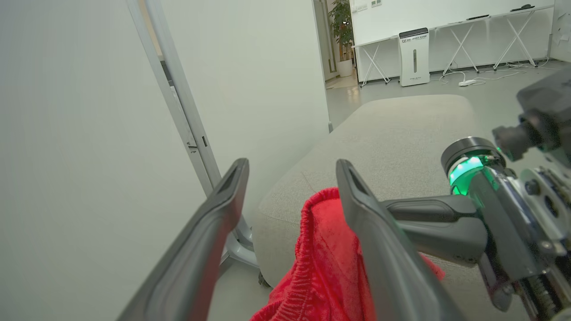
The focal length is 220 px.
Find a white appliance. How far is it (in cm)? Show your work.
Pixel: (413, 39)
Edges: (413, 30), (414, 84)
Apparent span = √((414 − 413)² + (84 − 30)²) = 54 px
True span ≈ 65.5 cm
Distance = focal length × true span ÷ apparent span = 220 × 65.5 ÷ 54 = 266.9 cm
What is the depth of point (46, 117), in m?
0.406
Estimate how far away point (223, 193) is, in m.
0.084
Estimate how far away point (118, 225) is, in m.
0.520
